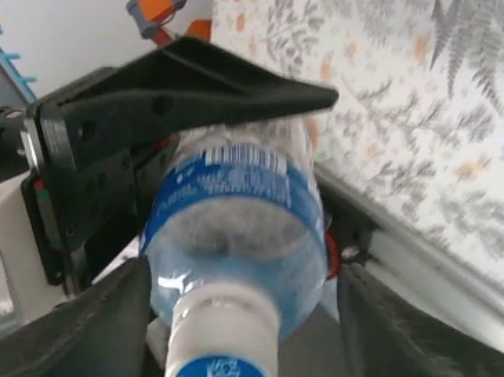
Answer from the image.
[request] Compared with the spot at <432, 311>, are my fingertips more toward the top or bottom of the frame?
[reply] top
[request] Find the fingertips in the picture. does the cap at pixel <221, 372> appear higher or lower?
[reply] lower
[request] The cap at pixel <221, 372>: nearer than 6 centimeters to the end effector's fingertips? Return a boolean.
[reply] true
